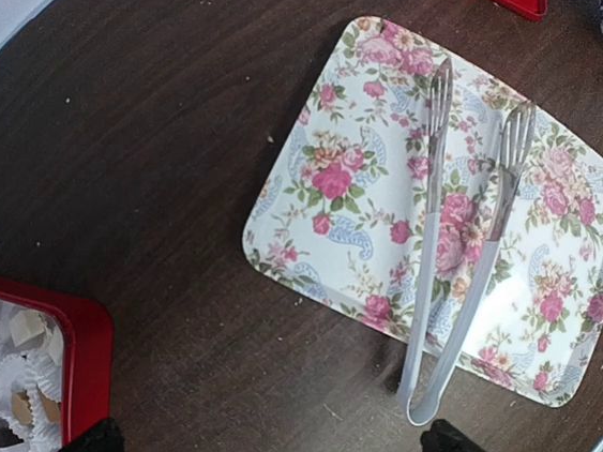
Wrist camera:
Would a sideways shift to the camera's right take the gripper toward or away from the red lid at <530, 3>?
Toward.
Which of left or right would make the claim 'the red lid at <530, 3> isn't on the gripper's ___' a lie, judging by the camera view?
Right.
